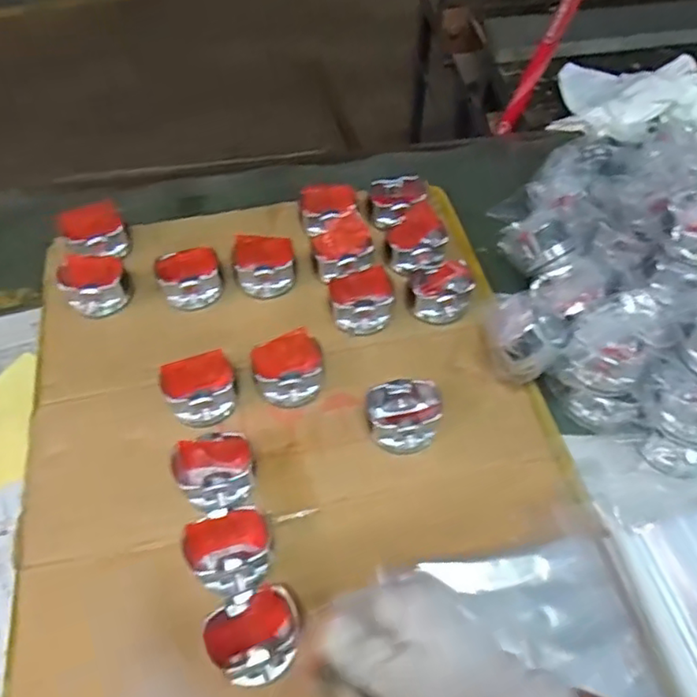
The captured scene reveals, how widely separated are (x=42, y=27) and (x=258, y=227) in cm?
171.4

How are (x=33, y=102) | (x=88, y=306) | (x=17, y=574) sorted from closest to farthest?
(x=17, y=574), (x=88, y=306), (x=33, y=102)

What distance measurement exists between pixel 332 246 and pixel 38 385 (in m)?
0.345

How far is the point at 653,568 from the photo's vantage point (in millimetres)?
501

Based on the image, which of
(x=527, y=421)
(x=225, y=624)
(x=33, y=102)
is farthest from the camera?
(x=33, y=102)

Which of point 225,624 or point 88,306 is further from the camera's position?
point 88,306

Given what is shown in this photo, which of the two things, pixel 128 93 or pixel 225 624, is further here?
pixel 128 93

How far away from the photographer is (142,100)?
211.4cm

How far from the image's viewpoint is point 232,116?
218.4 cm

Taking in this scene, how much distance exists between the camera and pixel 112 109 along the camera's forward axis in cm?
210.0

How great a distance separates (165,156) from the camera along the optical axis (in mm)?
2222

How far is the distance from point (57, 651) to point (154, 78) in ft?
6.771

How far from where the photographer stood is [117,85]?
206.9 centimetres

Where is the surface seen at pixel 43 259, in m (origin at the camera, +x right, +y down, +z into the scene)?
(-0.369, -0.108, 0.725)

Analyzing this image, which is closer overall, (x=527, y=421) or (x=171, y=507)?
(x=171, y=507)

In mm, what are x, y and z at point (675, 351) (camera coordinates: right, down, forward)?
(277, 2, 507)

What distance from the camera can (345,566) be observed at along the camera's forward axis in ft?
1.688

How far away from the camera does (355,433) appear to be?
580 millimetres

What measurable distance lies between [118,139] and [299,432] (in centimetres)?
192.6

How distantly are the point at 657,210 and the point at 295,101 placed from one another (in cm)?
184.3

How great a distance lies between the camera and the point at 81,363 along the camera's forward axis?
0.642m

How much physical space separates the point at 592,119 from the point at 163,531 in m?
0.749

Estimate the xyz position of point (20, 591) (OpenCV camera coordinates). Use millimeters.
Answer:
(-271, 201, 495)
